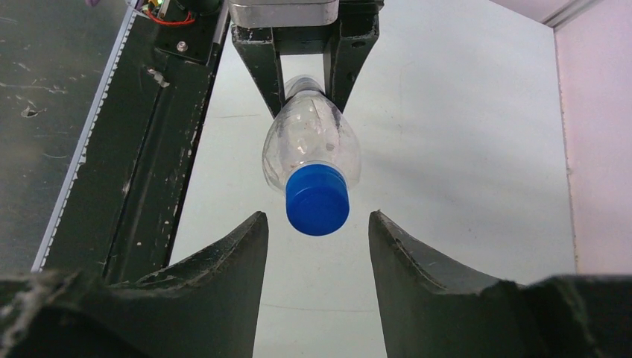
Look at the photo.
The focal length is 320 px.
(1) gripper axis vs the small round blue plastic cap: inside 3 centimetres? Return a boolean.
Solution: true
